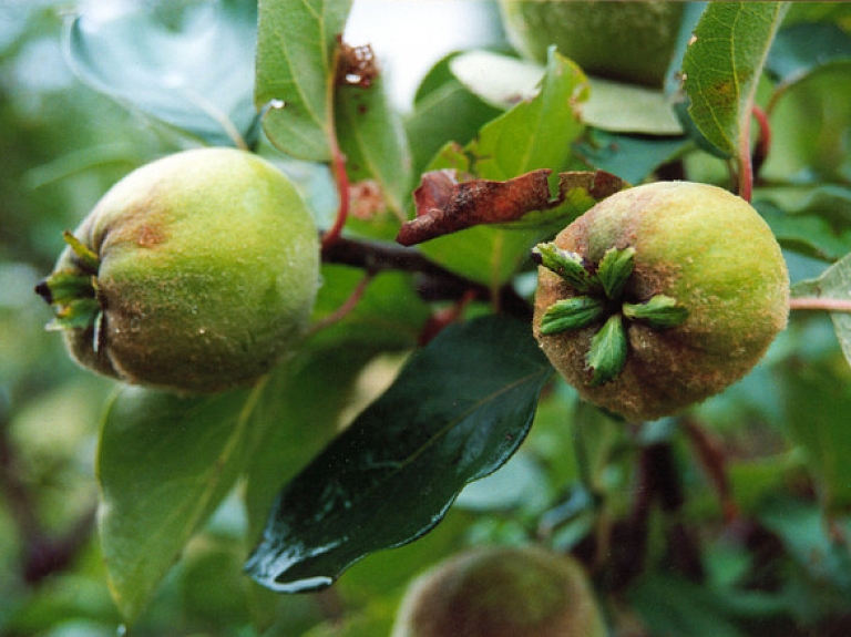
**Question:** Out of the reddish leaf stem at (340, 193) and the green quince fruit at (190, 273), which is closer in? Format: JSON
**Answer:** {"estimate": "green quince fruit"}

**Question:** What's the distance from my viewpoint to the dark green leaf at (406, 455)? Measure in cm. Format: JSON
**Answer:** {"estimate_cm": 24.9}

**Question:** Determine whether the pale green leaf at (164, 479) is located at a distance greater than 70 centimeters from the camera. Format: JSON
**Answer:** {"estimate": false}

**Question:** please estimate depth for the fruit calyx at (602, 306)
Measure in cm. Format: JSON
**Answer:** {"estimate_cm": 20.4}

